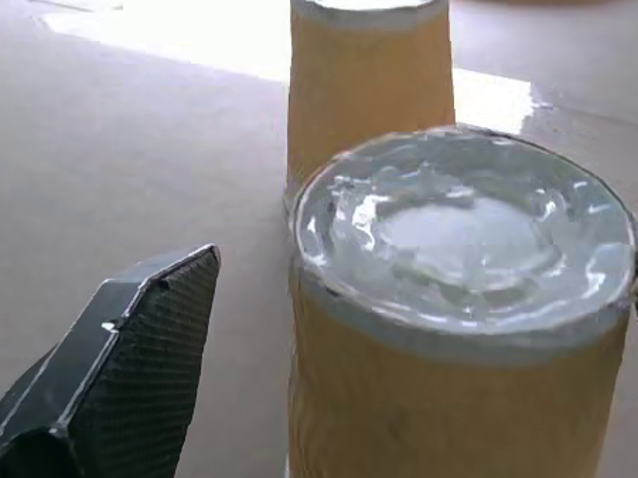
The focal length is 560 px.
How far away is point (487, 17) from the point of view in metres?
0.389

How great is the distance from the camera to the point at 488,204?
95mm

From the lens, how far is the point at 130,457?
0.071 meters

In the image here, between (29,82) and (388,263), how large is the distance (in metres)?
0.321

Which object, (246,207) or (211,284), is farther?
(246,207)

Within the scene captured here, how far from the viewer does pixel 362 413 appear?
3.38 inches

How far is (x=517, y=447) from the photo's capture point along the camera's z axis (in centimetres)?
8.3

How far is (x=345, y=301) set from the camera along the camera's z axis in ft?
0.266

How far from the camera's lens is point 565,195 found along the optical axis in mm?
93

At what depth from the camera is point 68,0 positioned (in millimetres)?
444

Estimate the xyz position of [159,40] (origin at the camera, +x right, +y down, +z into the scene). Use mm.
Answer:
(-106, -133, 378)

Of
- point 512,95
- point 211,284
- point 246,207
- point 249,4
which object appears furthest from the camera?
point 249,4

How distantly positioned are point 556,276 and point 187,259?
0.185 ft

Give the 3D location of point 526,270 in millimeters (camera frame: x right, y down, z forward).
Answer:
(31, 5, 84)

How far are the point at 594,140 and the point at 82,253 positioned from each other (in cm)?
22.9

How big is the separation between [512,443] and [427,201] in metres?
0.040

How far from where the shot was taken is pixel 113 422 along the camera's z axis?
2.68 inches

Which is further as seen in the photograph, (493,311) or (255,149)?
(255,149)

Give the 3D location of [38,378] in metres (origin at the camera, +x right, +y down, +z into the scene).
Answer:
(-0.031, 0.015, 0.067)

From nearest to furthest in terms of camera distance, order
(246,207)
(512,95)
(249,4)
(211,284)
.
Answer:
(211,284) → (246,207) → (512,95) → (249,4)

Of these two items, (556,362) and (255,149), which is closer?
(556,362)

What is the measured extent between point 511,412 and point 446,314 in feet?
0.056

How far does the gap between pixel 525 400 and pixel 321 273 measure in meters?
0.034
